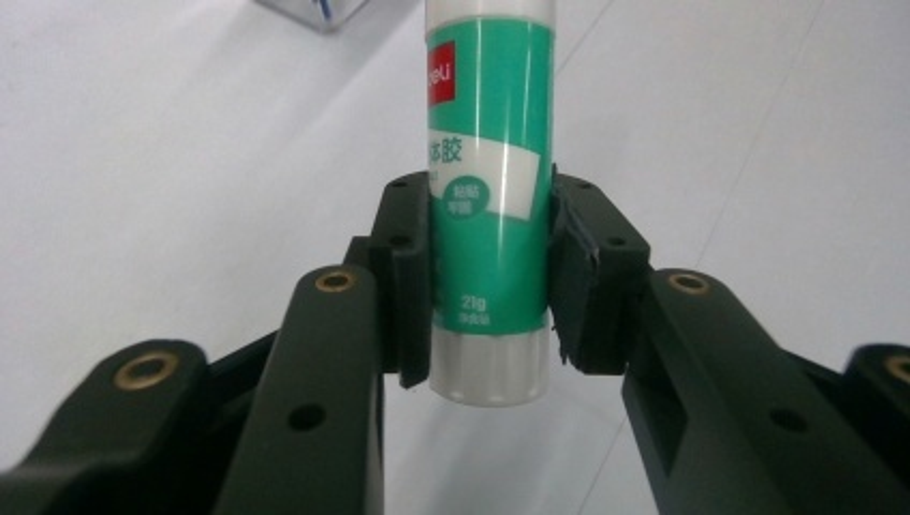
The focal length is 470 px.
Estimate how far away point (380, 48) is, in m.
0.226
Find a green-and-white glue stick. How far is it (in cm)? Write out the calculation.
Pixel: (488, 35)
Edges: (434, 202), (548, 202)
Apparent span = 548 - 434 = 114 px
True span ≈ 2.3 cm
Distance from the camera = focal length · true span / apparent span = 470 · 2.3 / 114 = 9.5 cm
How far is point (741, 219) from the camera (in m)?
0.188
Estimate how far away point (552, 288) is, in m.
0.097
